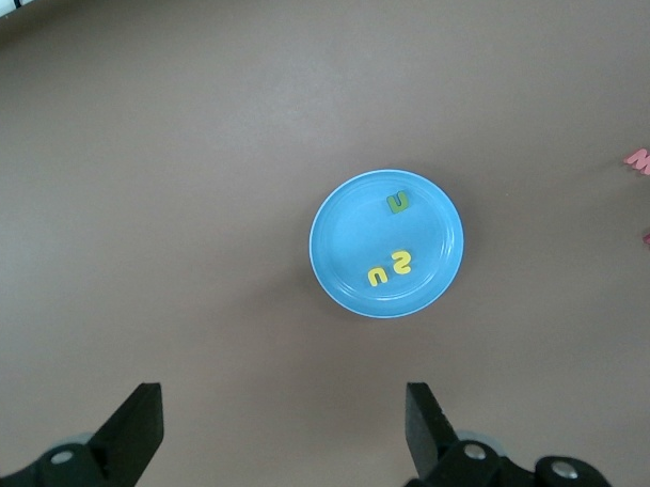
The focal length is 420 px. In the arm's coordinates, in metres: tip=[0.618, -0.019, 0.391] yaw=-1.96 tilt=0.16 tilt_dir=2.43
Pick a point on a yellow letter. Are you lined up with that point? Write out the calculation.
Yellow letter: at (401, 257)
Going straight down, the gripper lands at: (319, 213)
Gap right in the picture ≈ 0.108 m
Gap up in the picture ≈ -0.064 m
Picture right, in the arm's axes = (cos(yaw), sin(yaw)) = (cos(-1.96), sin(-1.96)) = (-0.379, -0.925)
Picture up, in the arm's axes = (-sin(yaw), cos(yaw)) = (0.925, -0.379)
Move = gap right * picture right + gap up * picture up = 0.108 * (-0.379, -0.925) + (-0.064) * (0.925, -0.379) = (-0.100, -0.076) m
Target = tip + move = (0.618, -0.019) + (-0.100, -0.076) = (0.518, -0.095) m
Distance to move = sqrt((-0.100)^2 + (-0.076)^2) = 0.126 m
Lined up (within 0.02 m)? 0.126 >= 0.02, so no
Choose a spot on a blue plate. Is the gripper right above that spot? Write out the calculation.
Blue plate: at (385, 244)
Going straight down, the gripper lands at: (319, 213)
Gap right in the picture ≈ 0.087 m
Gap up in the picture ≈ -0.046 m
Picture right, in the arm's axes = (cos(yaw), sin(yaw)) = (cos(-1.96), sin(-1.96)) = (-0.379, -0.925)
Picture up, in the arm's axes = (-sin(yaw), cos(yaw)) = (0.925, -0.379)
Move = gap right * picture right + gap up * picture up = 0.087 * (-0.379, -0.925) + (-0.046) * (0.925, -0.379) = (-0.076, -0.063) m
Target = tip + move = (0.618, -0.019) + (-0.076, -0.063) = (0.542, -0.082) m
Distance to move = sqrt((-0.076)^2 + (-0.063)^2) = 0.099 m
Lined up (within 0.02 m)? 0.099 >= 0.02, so no
